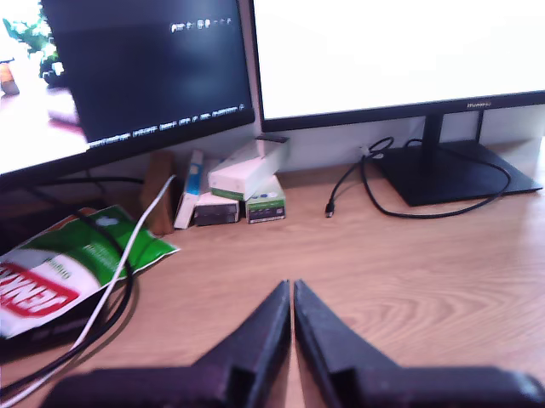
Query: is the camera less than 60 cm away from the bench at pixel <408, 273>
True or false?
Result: true
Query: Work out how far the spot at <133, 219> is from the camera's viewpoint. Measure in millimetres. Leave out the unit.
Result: 462
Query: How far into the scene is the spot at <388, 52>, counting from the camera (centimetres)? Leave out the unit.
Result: 43.9
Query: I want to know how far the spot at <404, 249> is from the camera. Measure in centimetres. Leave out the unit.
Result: 42.0
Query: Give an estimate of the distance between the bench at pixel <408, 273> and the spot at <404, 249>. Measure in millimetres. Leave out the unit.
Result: 40
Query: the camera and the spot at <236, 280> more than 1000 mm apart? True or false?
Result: false
